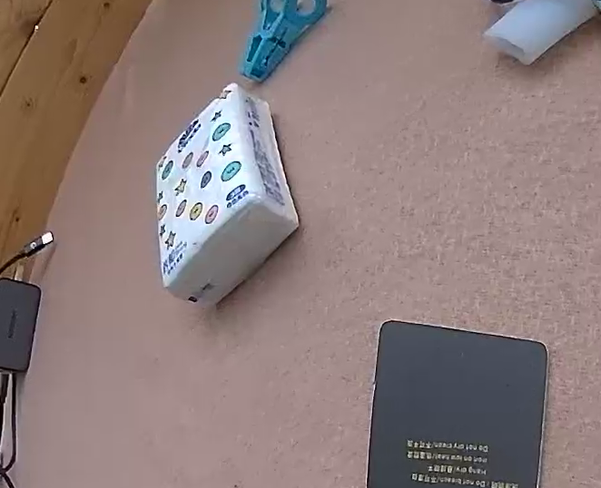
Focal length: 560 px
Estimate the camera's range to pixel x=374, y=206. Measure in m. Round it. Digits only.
0.18

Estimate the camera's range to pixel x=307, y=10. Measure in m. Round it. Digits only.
0.25

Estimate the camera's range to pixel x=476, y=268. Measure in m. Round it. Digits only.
0.14

